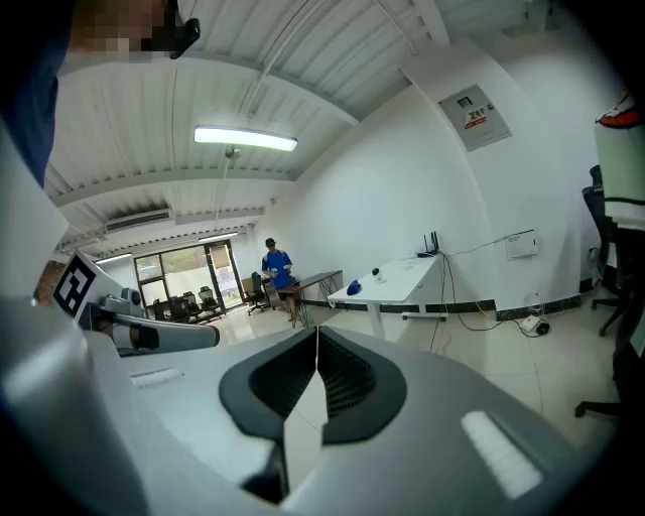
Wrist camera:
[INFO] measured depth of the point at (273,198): 11.5 feet
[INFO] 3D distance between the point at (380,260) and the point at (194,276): 17.2 feet
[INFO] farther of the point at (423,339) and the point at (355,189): the point at (355,189)
